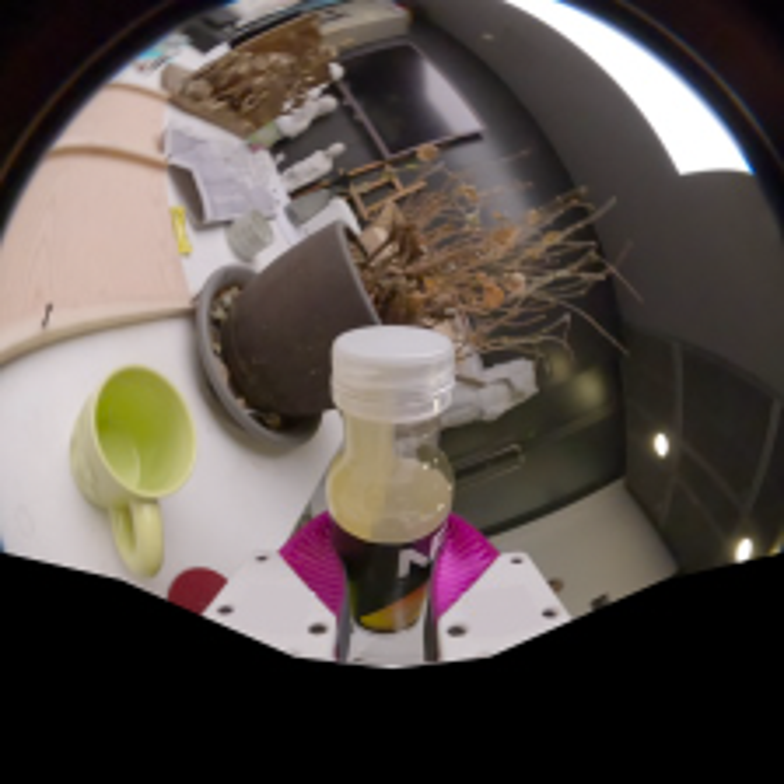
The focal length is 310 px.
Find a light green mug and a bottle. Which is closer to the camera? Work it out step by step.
Light green mug: at (148, 428), depth ≈ 16.4 cm
Bottle: at (390, 484), depth ≈ 9.0 cm
Compare the depths: 9.0 < 16.4
Closer: bottle
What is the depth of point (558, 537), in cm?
299.3
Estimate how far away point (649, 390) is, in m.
2.108
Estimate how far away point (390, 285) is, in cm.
32.7
